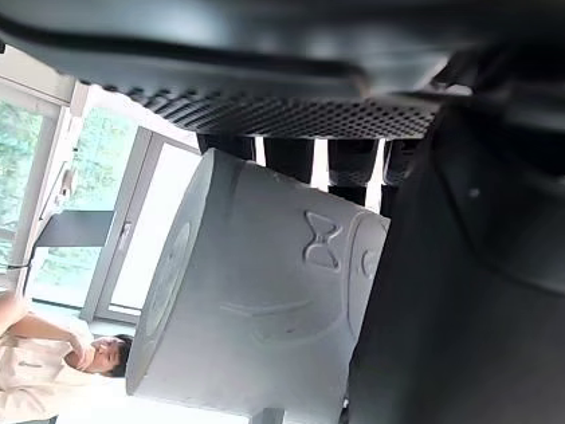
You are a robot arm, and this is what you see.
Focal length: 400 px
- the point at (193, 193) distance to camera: 0.100 meters.
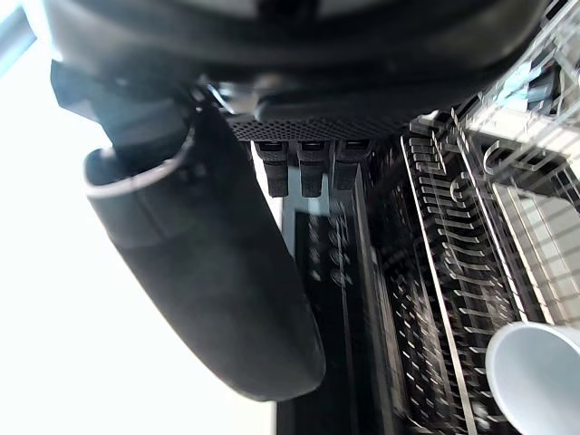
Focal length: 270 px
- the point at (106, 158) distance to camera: 0.054 meters.
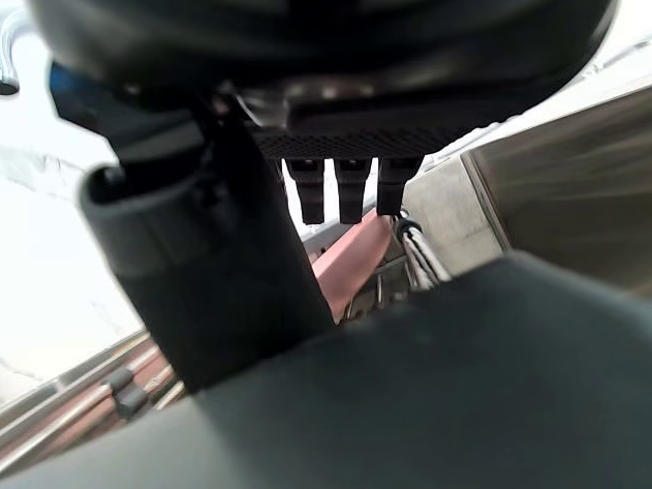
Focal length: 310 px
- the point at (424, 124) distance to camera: 0.066 meters.
